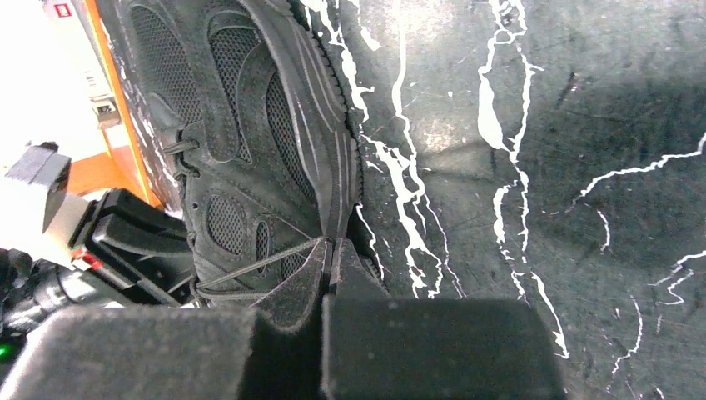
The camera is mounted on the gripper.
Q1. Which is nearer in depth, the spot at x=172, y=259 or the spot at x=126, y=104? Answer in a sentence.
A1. The spot at x=172, y=259 and the spot at x=126, y=104 differ in depth, and the closer of them is the spot at x=172, y=259.

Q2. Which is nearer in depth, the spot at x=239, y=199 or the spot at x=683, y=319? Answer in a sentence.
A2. The spot at x=239, y=199 and the spot at x=683, y=319 differ in depth, and the closer of them is the spot at x=683, y=319.

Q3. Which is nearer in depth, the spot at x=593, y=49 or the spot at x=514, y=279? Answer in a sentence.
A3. The spot at x=593, y=49 and the spot at x=514, y=279 differ in depth, and the closer of them is the spot at x=593, y=49.

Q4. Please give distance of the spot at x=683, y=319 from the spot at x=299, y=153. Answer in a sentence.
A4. From the spot at x=683, y=319 to the spot at x=299, y=153 it is 0.163 m.

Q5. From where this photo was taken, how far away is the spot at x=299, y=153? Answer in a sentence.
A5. The spot at x=299, y=153 lies at roughly 0.181 m from the camera.

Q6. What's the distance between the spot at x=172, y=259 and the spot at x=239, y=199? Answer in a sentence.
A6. The distance of the spot at x=172, y=259 from the spot at x=239, y=199 is about 0.147 m.

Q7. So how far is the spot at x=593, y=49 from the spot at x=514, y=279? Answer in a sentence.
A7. Going straight from the spot at x=593, y=49 to the spot at x=514, y=279 covers 0.097 m.

